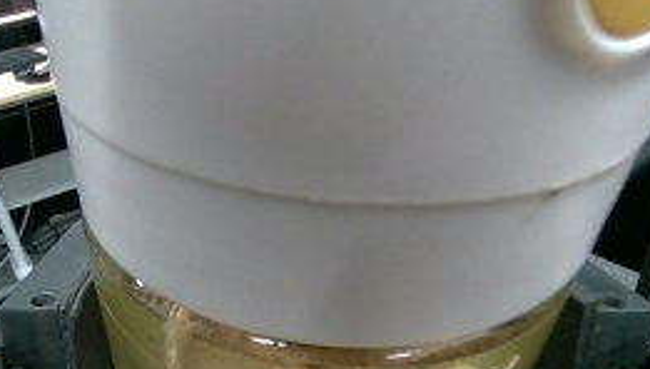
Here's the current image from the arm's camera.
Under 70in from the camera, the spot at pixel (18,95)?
Yep.
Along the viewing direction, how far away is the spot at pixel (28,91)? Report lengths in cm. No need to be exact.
129cm.
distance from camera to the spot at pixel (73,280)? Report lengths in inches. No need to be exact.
3in.
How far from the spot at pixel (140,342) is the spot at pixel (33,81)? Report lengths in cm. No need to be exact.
149cm.
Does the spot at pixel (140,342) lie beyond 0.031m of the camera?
Yep.
